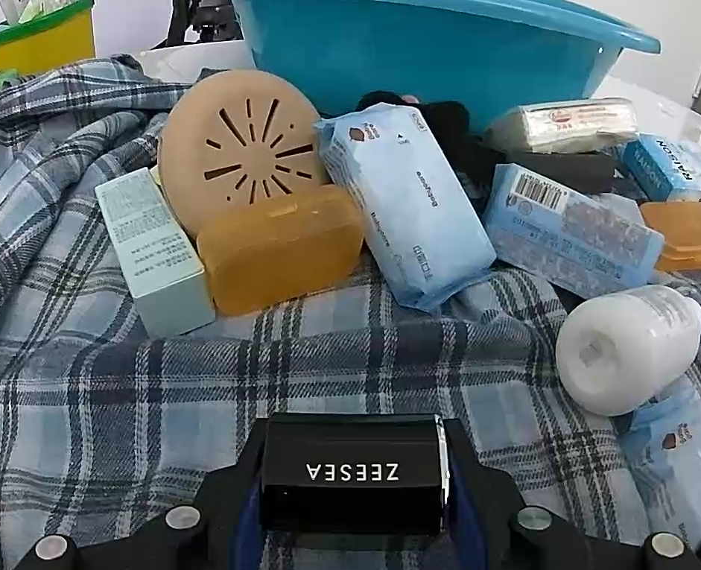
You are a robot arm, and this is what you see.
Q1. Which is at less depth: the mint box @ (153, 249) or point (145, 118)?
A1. the mint box @ (153, 249)

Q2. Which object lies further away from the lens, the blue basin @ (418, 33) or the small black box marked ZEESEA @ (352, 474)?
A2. the blue basin

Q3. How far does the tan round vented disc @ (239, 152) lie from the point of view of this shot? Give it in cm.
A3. 17.4 cm

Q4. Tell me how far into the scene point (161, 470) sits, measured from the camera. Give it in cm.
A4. 12.5 cm

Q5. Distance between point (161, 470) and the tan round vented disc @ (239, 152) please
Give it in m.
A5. 0.122 m

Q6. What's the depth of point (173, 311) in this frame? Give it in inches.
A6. 6.1 in

